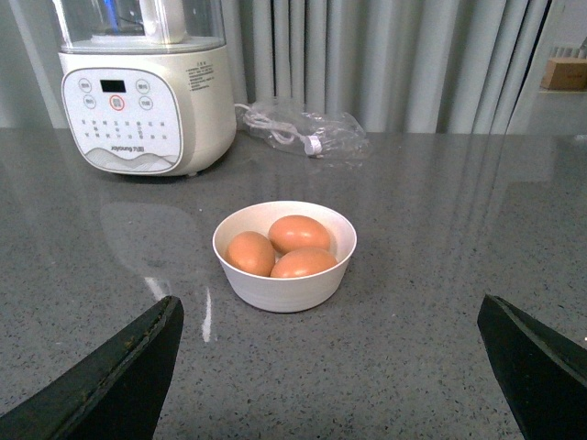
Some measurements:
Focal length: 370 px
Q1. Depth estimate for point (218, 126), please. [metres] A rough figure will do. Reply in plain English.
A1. The range from the camera to point (218, 126) is 0.51 metres.

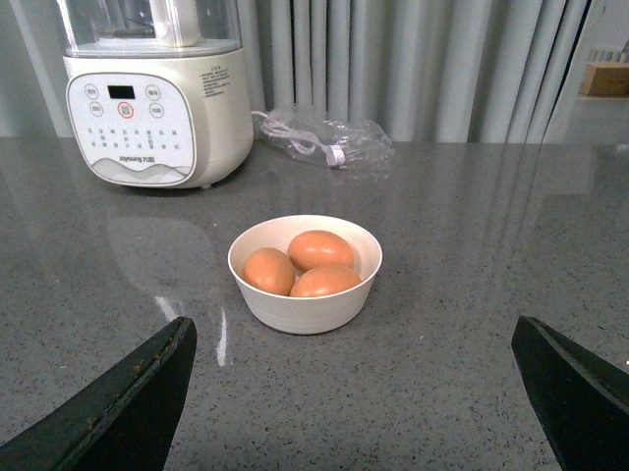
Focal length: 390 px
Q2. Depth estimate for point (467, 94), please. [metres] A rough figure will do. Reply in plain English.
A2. The range from the camera to point (467, 94) is 0.68 metres.

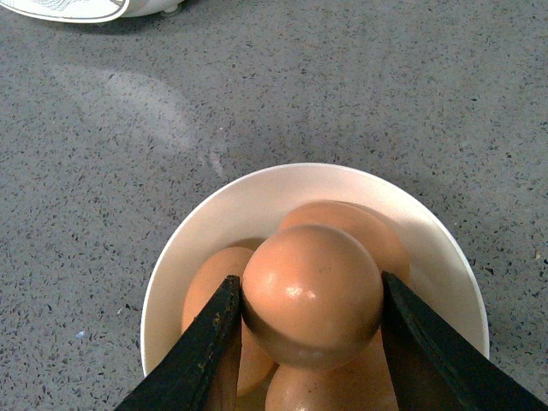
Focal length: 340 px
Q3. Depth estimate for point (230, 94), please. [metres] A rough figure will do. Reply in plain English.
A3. The range from the camera to point (230, 94) is 0.23 metres.

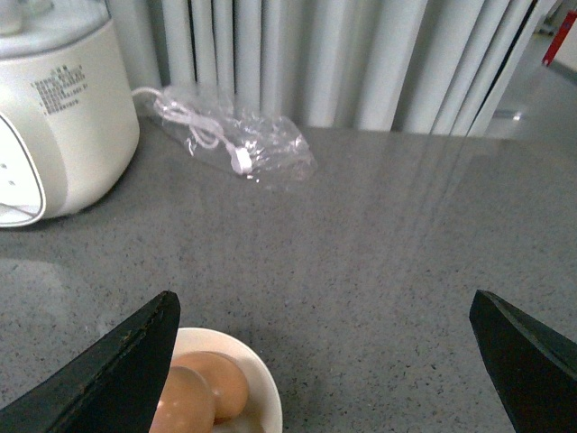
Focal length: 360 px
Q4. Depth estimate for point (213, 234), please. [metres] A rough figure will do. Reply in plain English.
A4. The range from the camera to point (213, 234) is 0.38 metres.

